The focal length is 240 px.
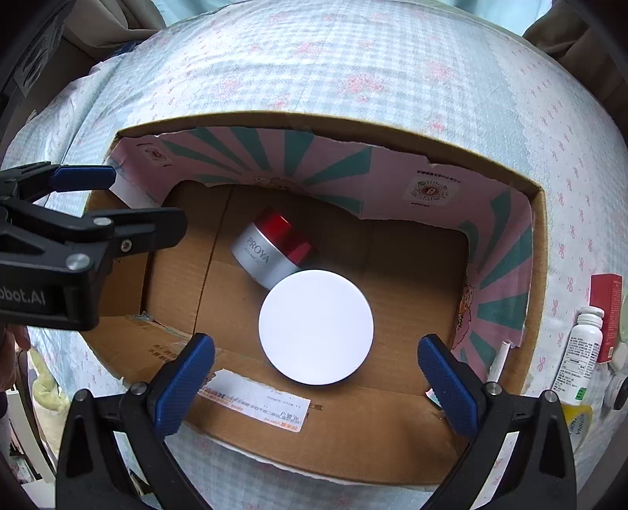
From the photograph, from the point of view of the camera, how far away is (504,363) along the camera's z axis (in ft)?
0.28

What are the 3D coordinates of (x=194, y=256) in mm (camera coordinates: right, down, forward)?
(-113, -11, 210)

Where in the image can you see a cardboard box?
(536,220)

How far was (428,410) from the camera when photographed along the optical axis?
13.7cm

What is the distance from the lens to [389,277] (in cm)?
17.9

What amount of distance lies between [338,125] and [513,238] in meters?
0.12

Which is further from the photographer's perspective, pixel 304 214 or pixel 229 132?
pixel 304 214

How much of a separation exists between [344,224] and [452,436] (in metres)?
0.17

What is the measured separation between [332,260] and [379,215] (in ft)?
0.17

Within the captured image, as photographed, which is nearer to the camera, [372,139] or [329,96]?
[372,139]

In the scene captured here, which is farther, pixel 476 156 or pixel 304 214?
pixel 304 214

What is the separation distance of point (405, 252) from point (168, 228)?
0.16m

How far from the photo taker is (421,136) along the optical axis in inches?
3.57

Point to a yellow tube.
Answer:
(577, 422)

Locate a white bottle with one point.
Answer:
(581, 349)

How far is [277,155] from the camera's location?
13.9 centimetres

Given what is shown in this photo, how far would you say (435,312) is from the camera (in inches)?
6.70

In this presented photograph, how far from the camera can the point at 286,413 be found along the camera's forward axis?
12.2 cm

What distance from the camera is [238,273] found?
202 mm

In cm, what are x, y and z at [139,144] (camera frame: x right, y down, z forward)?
(-15.4, -10.9, 14.9)

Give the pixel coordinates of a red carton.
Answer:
(607, 314)
